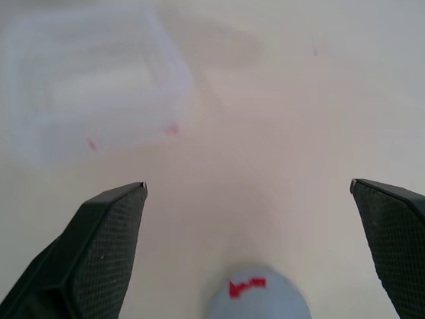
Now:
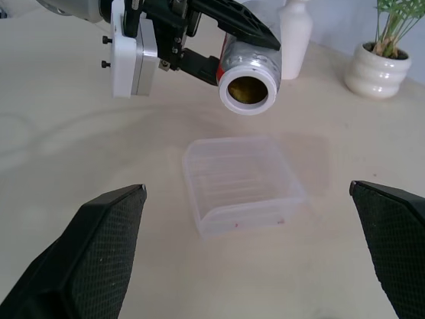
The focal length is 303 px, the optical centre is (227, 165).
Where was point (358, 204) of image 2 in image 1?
on the gripper
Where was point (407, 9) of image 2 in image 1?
out of view
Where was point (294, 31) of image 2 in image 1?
out of view
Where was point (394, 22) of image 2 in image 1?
out of view
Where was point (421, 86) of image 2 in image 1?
out of view
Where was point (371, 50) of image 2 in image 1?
out of view
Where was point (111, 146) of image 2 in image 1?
out of view
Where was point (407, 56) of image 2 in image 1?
out of view
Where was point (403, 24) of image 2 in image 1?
out of view
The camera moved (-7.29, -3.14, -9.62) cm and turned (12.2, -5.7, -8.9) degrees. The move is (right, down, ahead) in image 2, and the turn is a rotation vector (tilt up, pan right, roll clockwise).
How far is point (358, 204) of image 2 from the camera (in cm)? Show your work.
In image 1: it moves with the camera, so can't triangulate
Depth ≈ 9.8 cm
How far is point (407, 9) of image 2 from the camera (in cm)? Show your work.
In image 1: out of view, so can't triangulate
Depth ≈ 45.3 cm
